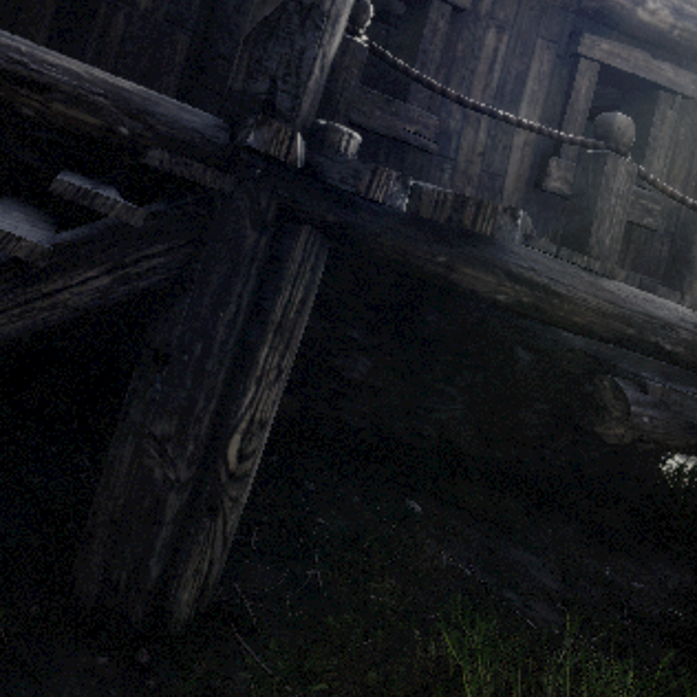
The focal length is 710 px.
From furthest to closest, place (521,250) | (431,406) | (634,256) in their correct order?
(634,256) → (431,406) → (521,250)

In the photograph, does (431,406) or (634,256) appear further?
(634,256)

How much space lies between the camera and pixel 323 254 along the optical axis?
3.11 meters

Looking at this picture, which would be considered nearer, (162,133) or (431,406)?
(162,133)

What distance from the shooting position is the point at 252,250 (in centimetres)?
285

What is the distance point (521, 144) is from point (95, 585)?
15.8 feet

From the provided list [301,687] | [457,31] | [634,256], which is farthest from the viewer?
[634,256]

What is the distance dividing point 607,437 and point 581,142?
1493 millimetres

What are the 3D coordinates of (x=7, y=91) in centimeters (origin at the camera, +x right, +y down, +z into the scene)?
(-129, -96, 241)

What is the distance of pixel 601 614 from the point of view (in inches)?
192

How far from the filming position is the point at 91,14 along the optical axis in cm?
439

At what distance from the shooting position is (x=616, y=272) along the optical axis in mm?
3712

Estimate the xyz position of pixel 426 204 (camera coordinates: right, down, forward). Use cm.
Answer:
(32, -61, 295)

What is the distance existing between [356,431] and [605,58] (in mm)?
3814

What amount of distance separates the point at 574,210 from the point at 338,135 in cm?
147

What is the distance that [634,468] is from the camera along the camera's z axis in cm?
730

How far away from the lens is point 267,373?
3051 millimetres

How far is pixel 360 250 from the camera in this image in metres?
3.16

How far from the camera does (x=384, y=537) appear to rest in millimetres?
4822

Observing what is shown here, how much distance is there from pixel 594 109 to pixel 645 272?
6.66 ft

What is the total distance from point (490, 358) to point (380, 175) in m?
2.49

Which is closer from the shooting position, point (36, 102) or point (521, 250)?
point (36, 102)

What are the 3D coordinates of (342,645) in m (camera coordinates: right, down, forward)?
(-0.06, 1.33, 3.62)
